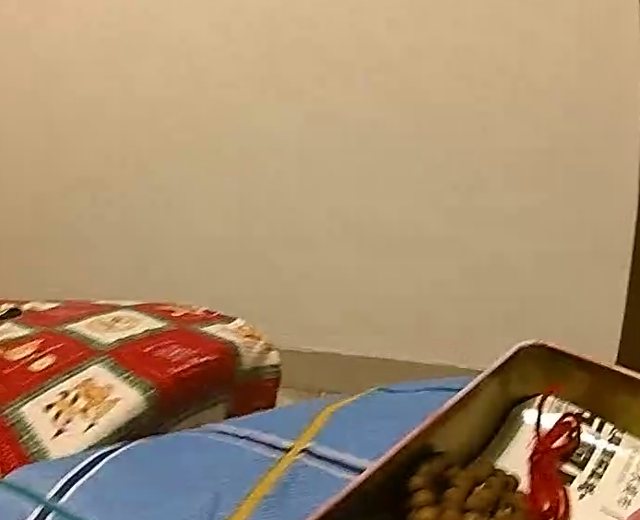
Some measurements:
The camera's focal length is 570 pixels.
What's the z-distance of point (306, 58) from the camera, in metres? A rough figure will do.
1.18 metres
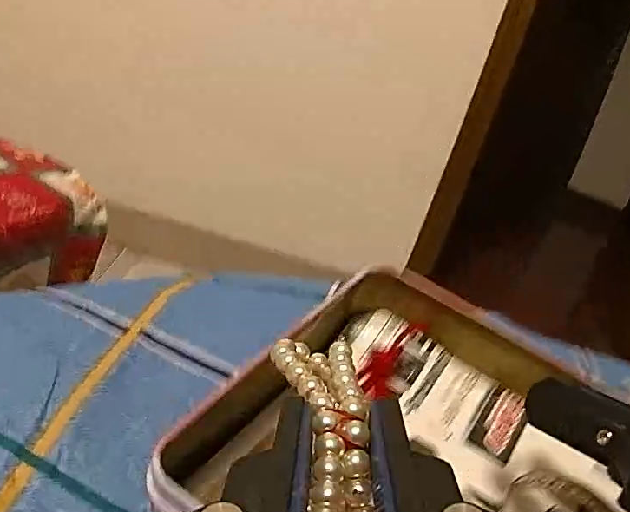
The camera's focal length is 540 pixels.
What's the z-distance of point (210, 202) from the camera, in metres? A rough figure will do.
1.30 metres
